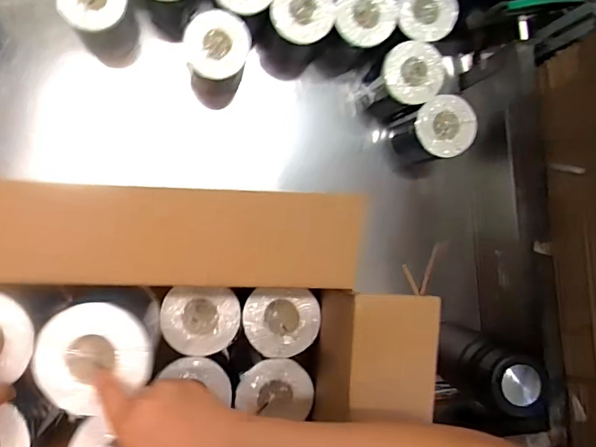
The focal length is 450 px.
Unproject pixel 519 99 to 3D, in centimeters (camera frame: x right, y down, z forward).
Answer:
(31.1, -17.6, 67.5)

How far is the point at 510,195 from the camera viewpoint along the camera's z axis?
717mm

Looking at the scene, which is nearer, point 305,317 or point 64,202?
point 64,202

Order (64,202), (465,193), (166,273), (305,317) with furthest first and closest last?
(465,193) > (305,317) > (166,273) > (64,202)

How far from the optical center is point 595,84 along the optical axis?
58.9 centimetres

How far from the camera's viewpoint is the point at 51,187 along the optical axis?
39.9 centimetres

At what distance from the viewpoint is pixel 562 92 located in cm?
63.3

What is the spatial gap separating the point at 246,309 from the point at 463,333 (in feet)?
1.274

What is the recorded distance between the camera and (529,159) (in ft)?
2.228

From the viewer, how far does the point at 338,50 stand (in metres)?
0.712

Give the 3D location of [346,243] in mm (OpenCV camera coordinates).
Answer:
(44, 19, 425)

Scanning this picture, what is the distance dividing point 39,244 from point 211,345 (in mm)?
226

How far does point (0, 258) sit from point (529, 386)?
65.4 cm

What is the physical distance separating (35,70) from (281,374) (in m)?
0.632

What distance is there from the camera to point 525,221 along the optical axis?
27.23 inches

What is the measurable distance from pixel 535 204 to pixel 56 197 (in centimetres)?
62.9

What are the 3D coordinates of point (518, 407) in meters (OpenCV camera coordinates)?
(0.292, 0.245, 0.634)

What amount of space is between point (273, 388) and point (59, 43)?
0.645 m

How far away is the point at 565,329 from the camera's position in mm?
684

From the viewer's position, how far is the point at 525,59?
66.2 centimetres

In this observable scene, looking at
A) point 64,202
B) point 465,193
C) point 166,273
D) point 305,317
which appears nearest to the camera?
point 64,202

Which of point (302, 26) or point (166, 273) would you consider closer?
point (166, 273)
